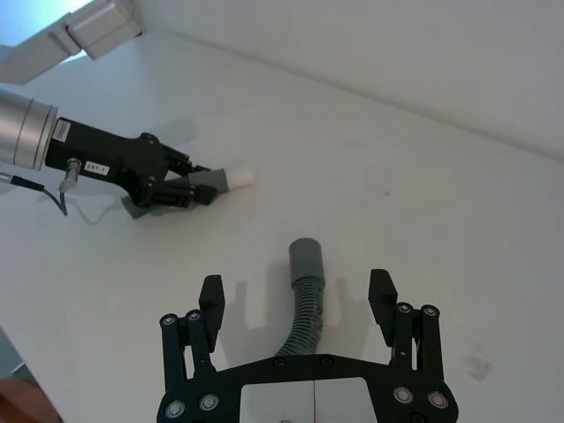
Q: Farther one, the surface at [293, 296] or the surface at [331, 395]?
(A) the surface at [293, 296]
(B) the surface at [331, 395]
A: A
Q: Please report the distance between the lens and the surface at [541, 331].
(A) 0.27 meters
(B) 0.50 meters
(C) 0.15 meters
(D) 0.08 meters
A: A
Q: Given the surface at [102, 87] and the surface at [515, 236], return the one farther from the camera.
(A) the surface at [515, 236]
(B) the surface at [102, 87]
A: B
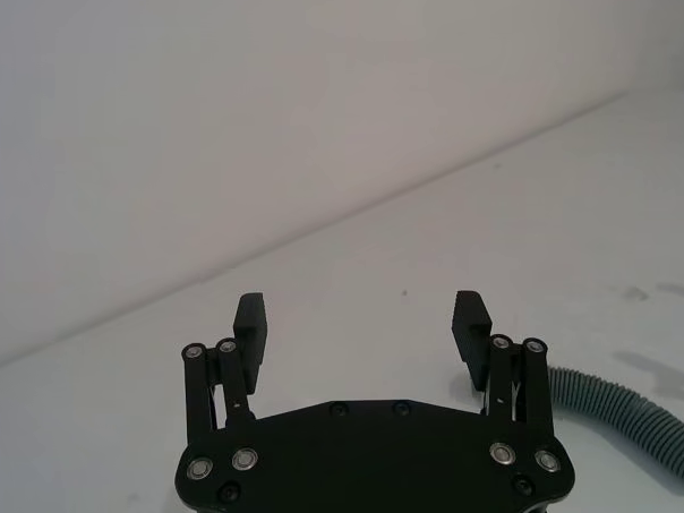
Q: Farther one, the surface at [453, 186] or the surface at [255, 162]?
(A) the surface at [453, 186]
(B) the surface at [255, 162]
A: A
Q: Please report the distance between the lens and the surface at [648, 65].
(A) 0.42 meters
(B) 0.78 meters
A: B
Q: Given the surface at [519, 25] and the surface at [307, 30], return the one farther from the camera.
(A) the surface at [519, 25]
(B) the surface at [307, 30]
A: A
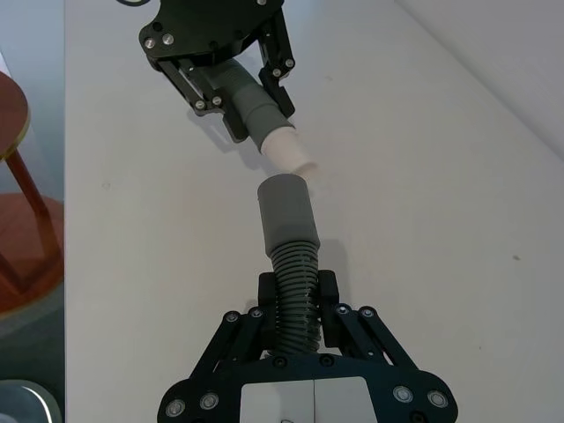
Q: Farther one, the surface at [474, 155] or the surface at [54, 354]?
(A) the surface at [54, 354]
(B) the surface at [474, 155]
A: A
Q: Please report the distance between the lens and the surface at [42, 173].
(A) 0.62 meters
(B) 0.39 meters
(C) 0.97 meters
A: C
Q: Given the surface at [39, 52] and the surface at [434, 233], return the one farther from the camera.
(A) the surface at [39, 52]
(B) the surface at [434, 233]
A: A
